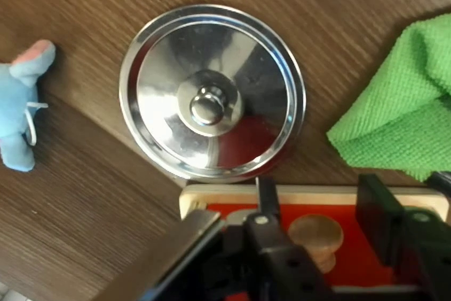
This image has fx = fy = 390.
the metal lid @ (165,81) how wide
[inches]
I'd estimate 4.0 inches.
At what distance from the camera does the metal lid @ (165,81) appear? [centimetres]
Its depth is about 20.7 centimetres.
